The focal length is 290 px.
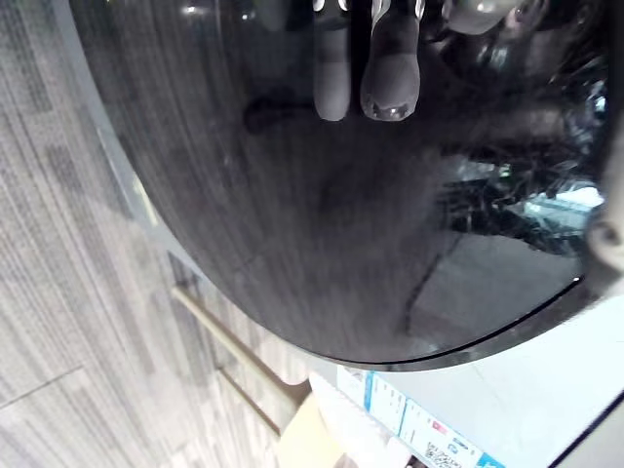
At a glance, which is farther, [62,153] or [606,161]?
[62,153]

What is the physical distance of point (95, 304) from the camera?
820mm

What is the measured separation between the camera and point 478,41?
0.091m

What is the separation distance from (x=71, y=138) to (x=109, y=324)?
20.16 inches

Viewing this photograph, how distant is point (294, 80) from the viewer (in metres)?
0.163

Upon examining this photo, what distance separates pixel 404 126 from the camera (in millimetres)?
139

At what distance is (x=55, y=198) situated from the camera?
681mm

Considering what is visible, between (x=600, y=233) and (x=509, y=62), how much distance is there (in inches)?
2.17

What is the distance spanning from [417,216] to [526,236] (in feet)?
0.129

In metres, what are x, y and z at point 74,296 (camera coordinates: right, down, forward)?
(-0.655, 0.145, 0.787)

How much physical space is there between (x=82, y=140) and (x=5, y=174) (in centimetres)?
15.9

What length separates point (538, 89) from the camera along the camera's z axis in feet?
0.232

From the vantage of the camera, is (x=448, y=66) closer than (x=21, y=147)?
Yes

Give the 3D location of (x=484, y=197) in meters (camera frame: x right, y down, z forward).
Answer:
(0.059, -0.016, 0.108)

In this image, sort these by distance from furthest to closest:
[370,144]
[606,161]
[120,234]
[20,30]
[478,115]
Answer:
[120,234], [20,30], [370,144], [478,115], [606,161]

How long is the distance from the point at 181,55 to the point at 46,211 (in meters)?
0.744

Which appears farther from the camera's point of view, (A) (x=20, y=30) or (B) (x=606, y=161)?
(A) (x=20, y=30)

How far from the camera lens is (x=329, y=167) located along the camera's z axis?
0.560 ft

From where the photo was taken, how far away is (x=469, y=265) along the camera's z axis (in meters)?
0.119

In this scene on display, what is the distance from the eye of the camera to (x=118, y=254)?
2.646 ft

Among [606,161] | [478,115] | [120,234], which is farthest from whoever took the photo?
[120,234]

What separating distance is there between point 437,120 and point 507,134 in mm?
25

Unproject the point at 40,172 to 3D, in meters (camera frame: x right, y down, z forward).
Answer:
(-0.613, -0.154, 0.643)
